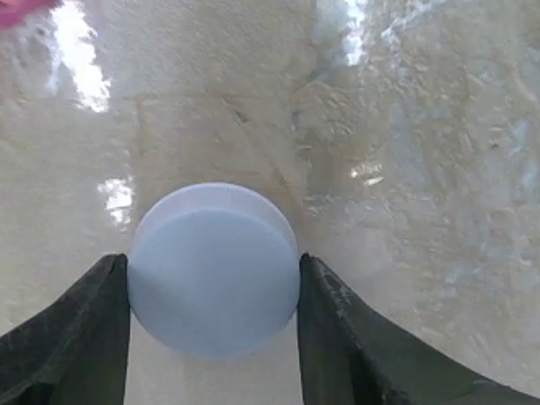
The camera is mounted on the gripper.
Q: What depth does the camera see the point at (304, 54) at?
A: about 5.9 inches
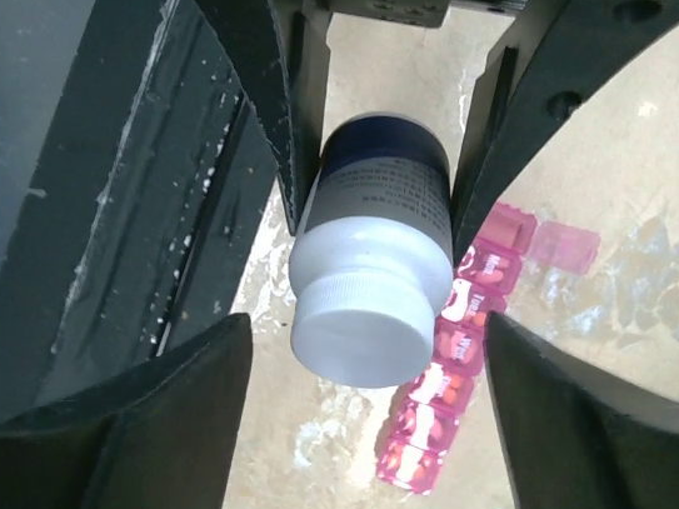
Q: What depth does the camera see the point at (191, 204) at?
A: about 13.4 inches
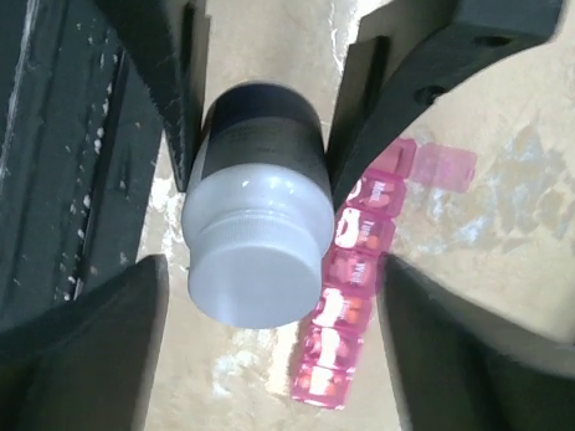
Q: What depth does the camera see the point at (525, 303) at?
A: about 15.0 inches
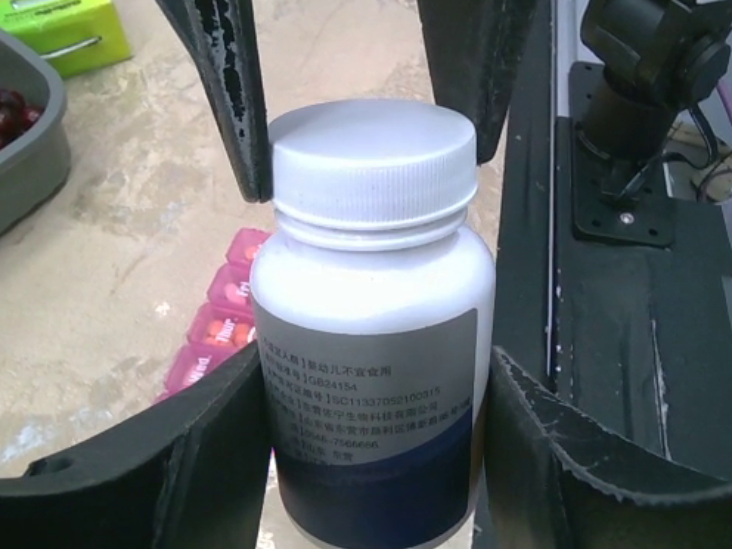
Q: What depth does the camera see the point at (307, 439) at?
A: about 4.5 inches
